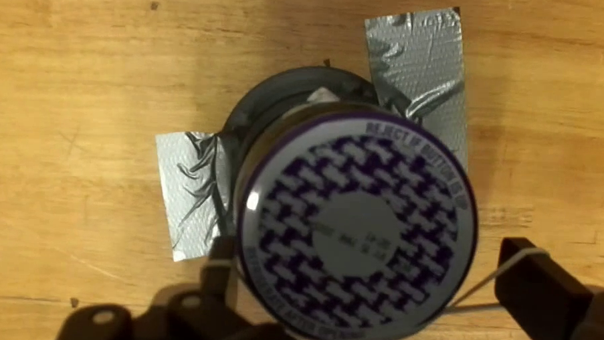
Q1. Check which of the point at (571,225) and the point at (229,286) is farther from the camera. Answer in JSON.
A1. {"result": "point at (571,225)"}

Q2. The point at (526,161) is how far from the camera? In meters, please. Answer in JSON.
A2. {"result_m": 0.276}

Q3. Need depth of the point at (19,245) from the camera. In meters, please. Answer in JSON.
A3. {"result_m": 0.270}

